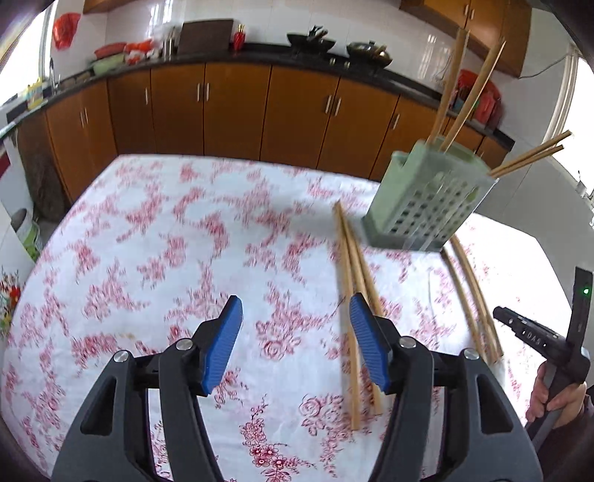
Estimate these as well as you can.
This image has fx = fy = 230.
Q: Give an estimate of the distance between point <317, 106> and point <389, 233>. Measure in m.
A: 1.157 m
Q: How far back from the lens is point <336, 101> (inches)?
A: 43.5 in
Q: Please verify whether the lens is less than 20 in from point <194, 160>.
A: Yep
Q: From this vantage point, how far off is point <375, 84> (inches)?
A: 39.9 in
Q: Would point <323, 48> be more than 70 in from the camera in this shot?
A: Nope
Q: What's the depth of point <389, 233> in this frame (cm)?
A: 25.5 cm
